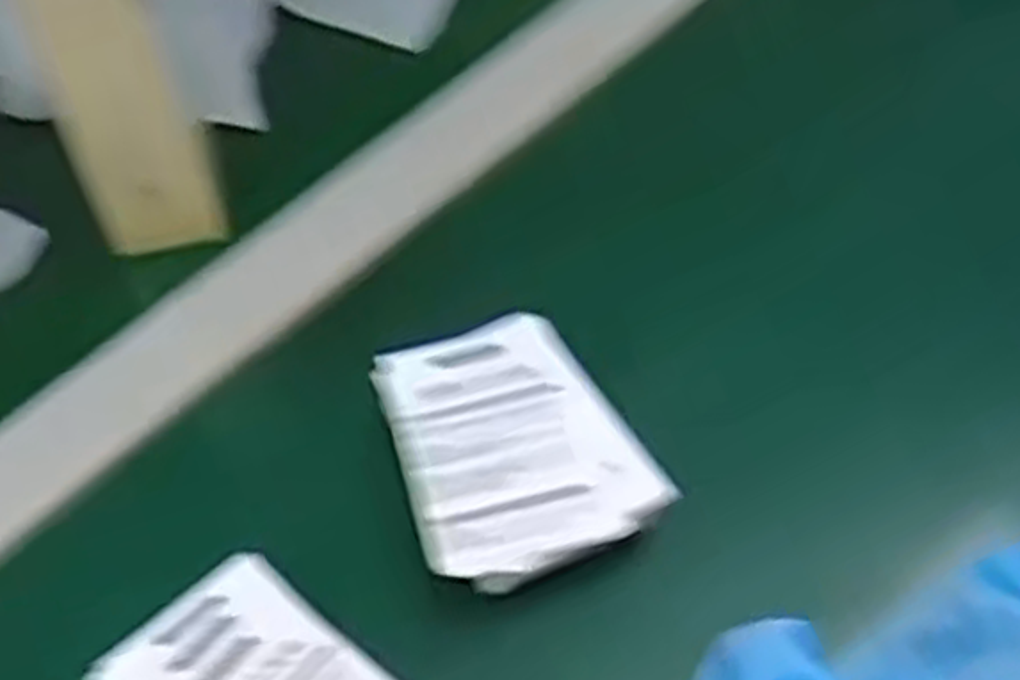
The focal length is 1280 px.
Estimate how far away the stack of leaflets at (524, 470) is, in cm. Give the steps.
Endpoints: (489, 322), (565, 566)
Physical span ≈ 8.4 cm
Apparent span = sqrt((565 - 489)^2 + (566 - 322)^2) = 256 px
Distance from the camera = focal length * physical span / apparent span = 1280 * 8.4 / 256 = 42.0 cm
